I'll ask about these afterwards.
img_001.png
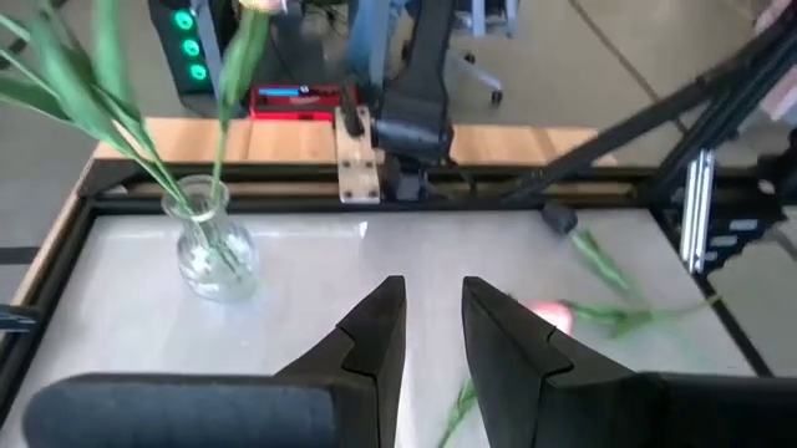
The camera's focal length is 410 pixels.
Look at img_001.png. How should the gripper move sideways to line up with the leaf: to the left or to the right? Left
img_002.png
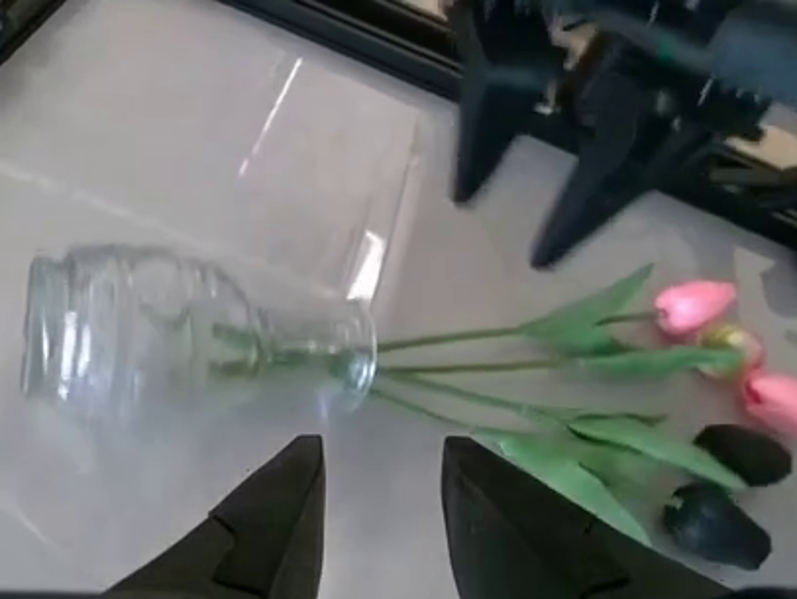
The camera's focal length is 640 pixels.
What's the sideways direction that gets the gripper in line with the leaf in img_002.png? Right
